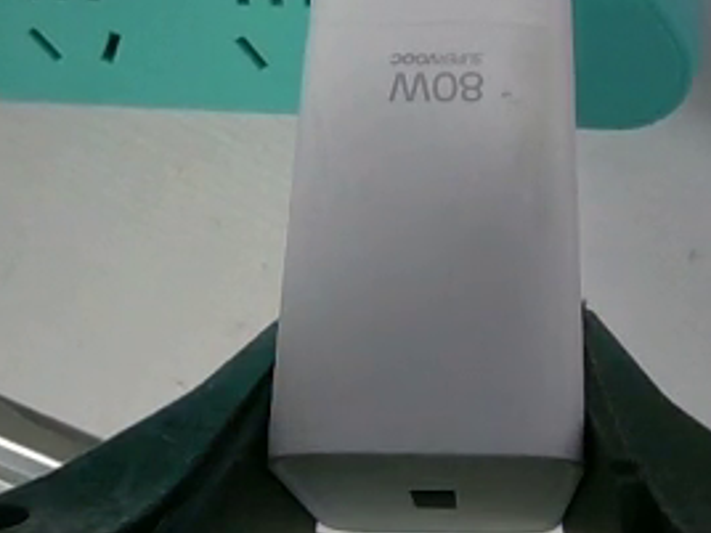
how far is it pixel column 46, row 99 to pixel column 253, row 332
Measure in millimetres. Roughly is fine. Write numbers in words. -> eighty-seven millimetres
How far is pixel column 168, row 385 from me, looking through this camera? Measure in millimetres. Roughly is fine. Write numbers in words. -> two hundred ninety-six millimetres
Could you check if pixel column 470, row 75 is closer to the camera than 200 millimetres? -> yes
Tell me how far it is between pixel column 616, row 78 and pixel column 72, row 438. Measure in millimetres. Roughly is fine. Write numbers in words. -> two hundred four millimetres
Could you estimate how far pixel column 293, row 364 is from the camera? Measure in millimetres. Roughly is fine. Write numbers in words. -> one hundred seven millimetres
